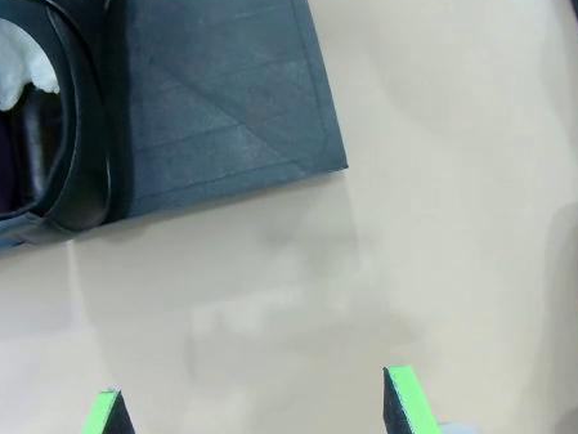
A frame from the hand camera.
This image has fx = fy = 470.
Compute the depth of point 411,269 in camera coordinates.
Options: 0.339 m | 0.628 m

0.339 m

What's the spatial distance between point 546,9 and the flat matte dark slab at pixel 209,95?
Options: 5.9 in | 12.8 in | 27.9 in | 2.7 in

12.8 in

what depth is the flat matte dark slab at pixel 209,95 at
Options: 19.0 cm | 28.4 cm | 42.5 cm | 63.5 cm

28.4 cm

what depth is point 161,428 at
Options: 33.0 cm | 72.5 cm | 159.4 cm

33.0 cm

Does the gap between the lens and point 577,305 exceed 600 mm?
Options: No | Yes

No

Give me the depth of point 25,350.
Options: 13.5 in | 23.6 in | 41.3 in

13.5 in

